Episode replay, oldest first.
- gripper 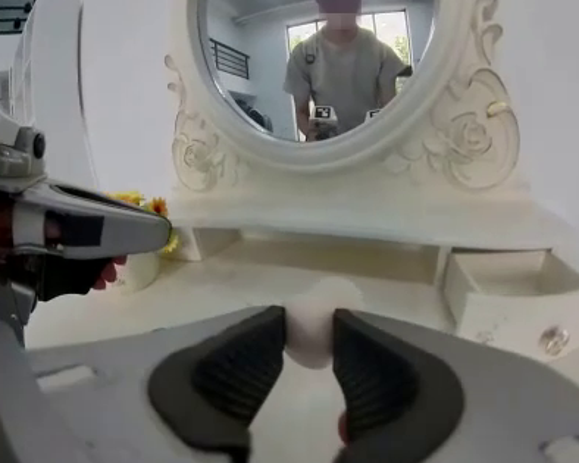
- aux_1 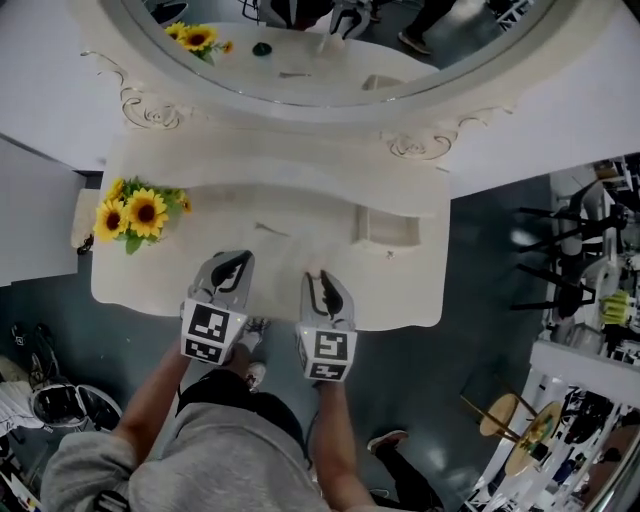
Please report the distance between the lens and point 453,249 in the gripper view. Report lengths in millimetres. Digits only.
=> 230
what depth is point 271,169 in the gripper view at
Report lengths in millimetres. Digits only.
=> 393
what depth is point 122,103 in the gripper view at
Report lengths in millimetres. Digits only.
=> 466
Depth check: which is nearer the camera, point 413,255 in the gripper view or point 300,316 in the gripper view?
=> point 300,316 in the gripper view
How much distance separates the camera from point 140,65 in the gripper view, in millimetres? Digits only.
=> 392
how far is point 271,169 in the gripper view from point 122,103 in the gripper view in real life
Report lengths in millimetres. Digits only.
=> 483
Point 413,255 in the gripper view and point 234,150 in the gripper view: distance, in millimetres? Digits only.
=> 373
